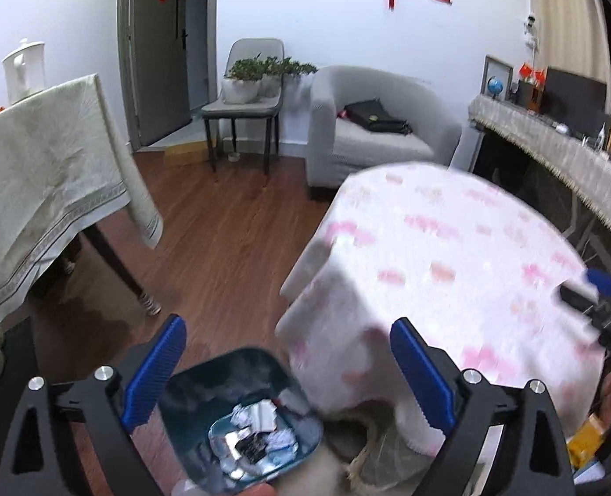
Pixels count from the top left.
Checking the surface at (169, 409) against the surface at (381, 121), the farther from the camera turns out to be the surface at (381, 121).
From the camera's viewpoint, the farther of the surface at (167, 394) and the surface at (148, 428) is the surface at (148, 428).
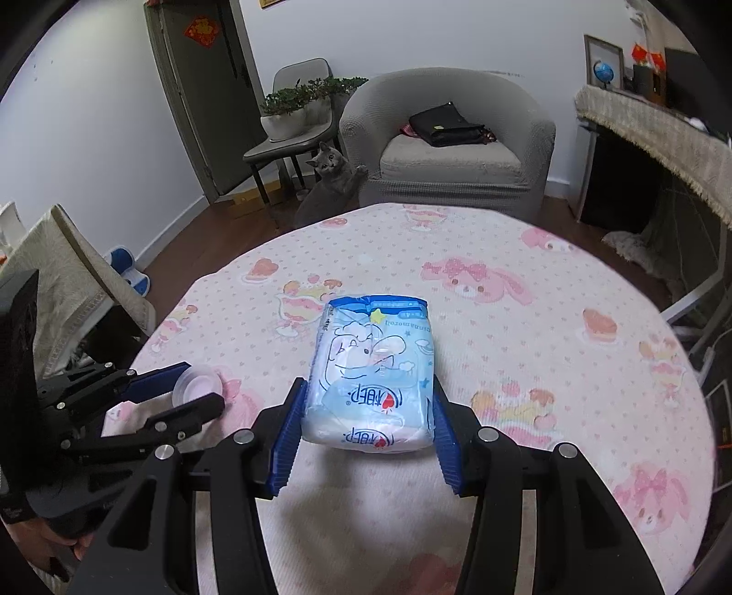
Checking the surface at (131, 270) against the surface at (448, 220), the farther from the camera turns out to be the surface at (131, 270).
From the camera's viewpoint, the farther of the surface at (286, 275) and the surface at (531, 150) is the surface at (531, 150).
